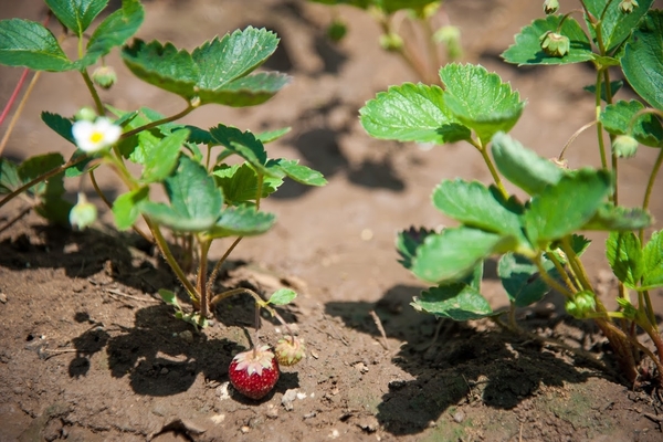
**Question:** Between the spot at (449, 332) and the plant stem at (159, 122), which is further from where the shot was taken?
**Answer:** the spot at (449, 332)

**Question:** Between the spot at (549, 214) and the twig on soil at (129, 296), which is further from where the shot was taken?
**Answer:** the twig on soil at (129, 296)

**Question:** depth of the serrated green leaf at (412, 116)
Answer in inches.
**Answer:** 12.1 in

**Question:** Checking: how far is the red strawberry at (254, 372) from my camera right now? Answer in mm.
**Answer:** 289 mm

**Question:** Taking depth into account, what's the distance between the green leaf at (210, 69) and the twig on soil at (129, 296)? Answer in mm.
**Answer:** 92 mm

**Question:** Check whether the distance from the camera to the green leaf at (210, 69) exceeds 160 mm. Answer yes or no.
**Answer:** yes

